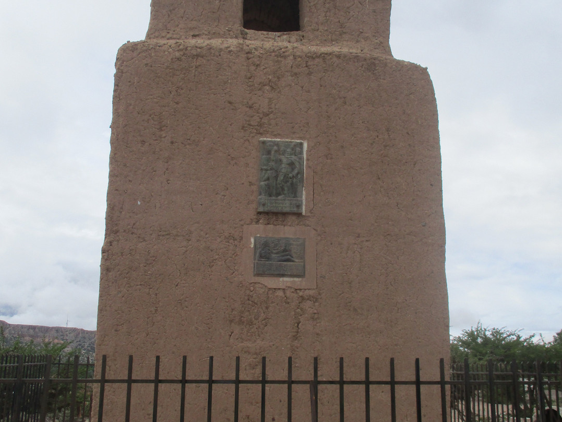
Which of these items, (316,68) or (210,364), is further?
(316,68)

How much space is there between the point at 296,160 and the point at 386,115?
1.00 metres

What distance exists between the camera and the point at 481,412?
40.3 ft

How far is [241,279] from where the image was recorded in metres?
4.36

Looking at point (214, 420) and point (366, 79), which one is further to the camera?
point (366, 79)

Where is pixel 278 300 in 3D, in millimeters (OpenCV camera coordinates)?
(-18, 748, 4352)

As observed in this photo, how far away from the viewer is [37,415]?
6279 mm

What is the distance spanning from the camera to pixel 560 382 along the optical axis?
12.3 feet

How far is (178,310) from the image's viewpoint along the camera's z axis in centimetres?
425

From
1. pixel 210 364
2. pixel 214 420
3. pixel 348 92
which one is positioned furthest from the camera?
pixel 348 92

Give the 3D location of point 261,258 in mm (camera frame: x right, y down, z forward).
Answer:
(-169, 406, 4406)

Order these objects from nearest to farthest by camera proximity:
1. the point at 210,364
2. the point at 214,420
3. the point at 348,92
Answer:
the point at 210,364
the point at 214,420
the point at 348,92

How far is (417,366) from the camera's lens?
3.40m

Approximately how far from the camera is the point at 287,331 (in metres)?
4.29

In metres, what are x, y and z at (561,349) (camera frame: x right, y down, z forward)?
(8.41, 4.14, 15.54)

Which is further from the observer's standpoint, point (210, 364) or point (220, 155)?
point (220, 155)

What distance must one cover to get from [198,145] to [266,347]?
72.4 inches

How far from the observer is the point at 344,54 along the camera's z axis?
4.99m

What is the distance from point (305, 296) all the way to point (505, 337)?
13.6 meters

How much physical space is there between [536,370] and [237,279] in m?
2.32

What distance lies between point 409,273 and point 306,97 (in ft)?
6.10

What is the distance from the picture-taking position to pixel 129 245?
14.2 feet

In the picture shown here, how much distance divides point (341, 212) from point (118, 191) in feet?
6.39
